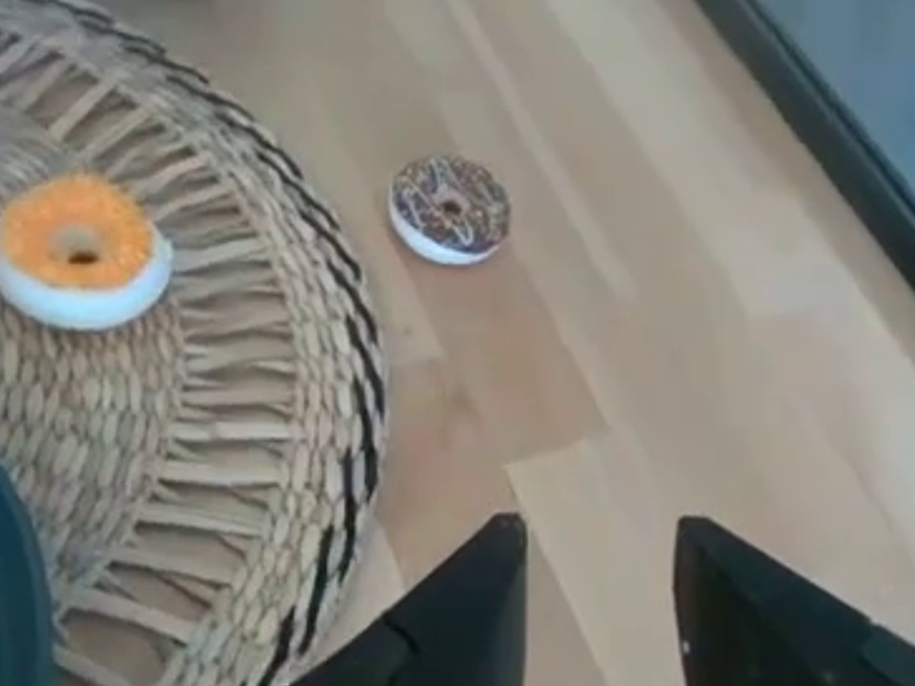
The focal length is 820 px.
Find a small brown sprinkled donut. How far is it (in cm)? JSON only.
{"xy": [448, 197], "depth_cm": 32.1}
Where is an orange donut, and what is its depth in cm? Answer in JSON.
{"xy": [74, 234], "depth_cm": 24.9}
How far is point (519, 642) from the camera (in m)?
0.091
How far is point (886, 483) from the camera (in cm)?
33.2
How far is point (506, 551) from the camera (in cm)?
9.4
